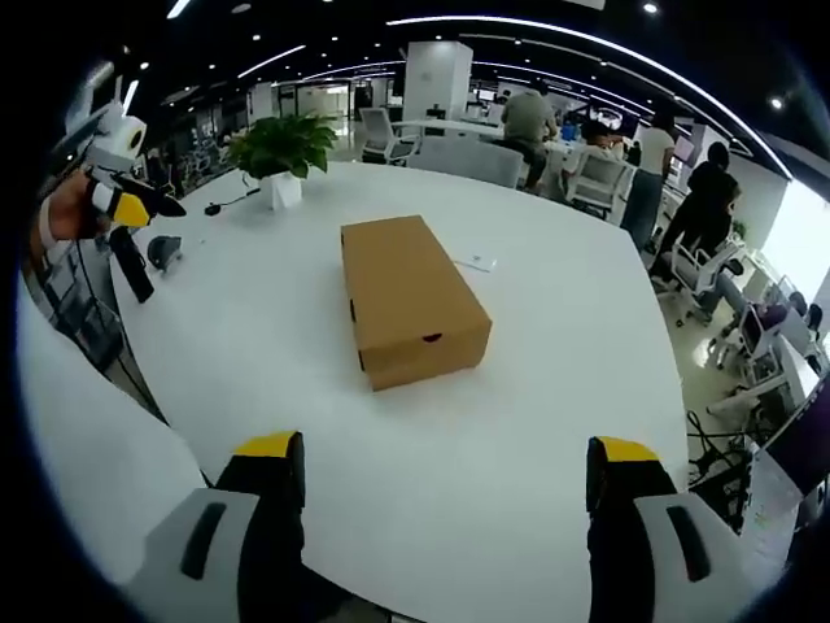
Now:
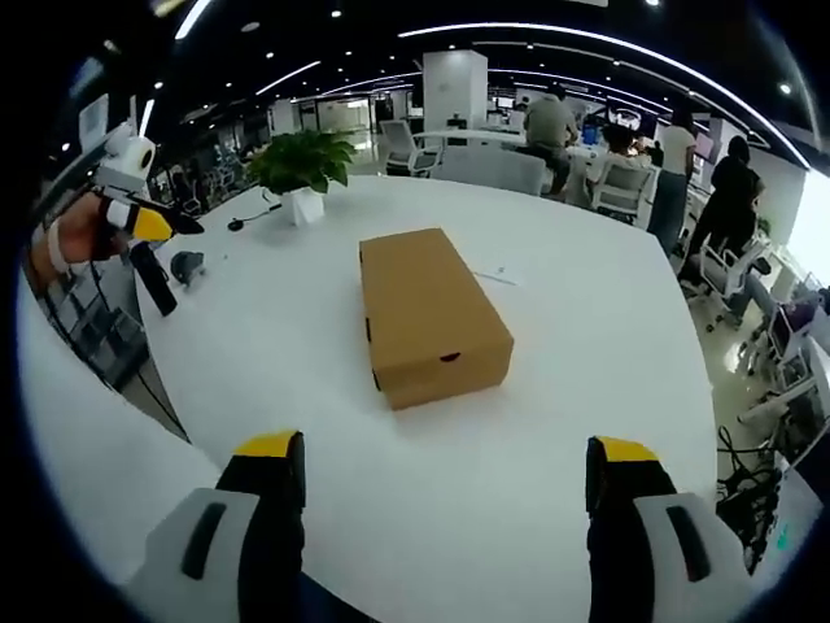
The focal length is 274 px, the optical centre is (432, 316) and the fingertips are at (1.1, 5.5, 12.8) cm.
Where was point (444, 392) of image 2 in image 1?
[424, 373]
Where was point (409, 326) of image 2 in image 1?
[392, 308]
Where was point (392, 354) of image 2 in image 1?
[377, 334]
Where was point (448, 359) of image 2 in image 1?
[431, 339]
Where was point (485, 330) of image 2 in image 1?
[465, 313]
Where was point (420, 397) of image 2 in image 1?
[401, 378]
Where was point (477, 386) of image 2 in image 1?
[456, 366]
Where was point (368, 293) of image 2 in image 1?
[350, 277]
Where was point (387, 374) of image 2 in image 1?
[371, 354]
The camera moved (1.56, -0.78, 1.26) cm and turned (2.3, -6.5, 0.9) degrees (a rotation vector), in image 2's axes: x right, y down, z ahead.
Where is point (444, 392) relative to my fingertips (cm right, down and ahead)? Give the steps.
Same point in image 1: (424, 373)
Lens distortion: small
Without the rotation = (424, 373) rotated by (-2.3, 6.5, -0.9) degrees = (456, 385)
Shift in x = 456 − 444 = 12 px
Pixels from centre = 456 − 432 = 24 px
Depth = (focal length × move right − pixels from centre × move ahead) / shift = (274 × 1.56 − 24 × 1.26) / 12 = (427.44 − 30.24) / 12 = 397.2 / 12 = 33.1 cm
Right of the camera ≈ 1.5 cm
Down from the camera ≈ 9.5 cm
Offset = (right, down, depth) − fingertips = (1.5, 9.5, 33.1) − (1.1, 5.5, 12.8) = (0.4, 4.0, 20.3) cm
Between the fingers? no
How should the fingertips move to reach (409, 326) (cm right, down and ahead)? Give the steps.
Same point in image 1: (392, 308)
Lens distortion: small
Without the rotation = (392, 308) rotated by (-2.3, 6.5, -0.9) degrees = (423, 319)
Shift in x = 423 − 409 = 14 px
Pixels from centre = 423 − 432 = -9 px
Depth = (focal length × move right − pixels from centre × move ahead) / shift = (274 × 1.56 − (-9) × 1.26) / 14 = (427.44 − (-11.34)) / 14 = 438.78 / 14 = 31.3 cm
Right of the camera = (x − centre x) × depth / focal length = (409 − 432) × 31.3 / 274 = -2.6 cm
Down from the camera = (y − centre y) × depth / focal length = (326 − 316) × 31.3 / 274 = 1.1 cm
Offset = (right, down, depth) − fingertips = (-2.6, 1.1, 31.3) − (1.1, 5.5, 12.8) = (-3.7, -4.4, 18.5) cm
Between the fingers? no
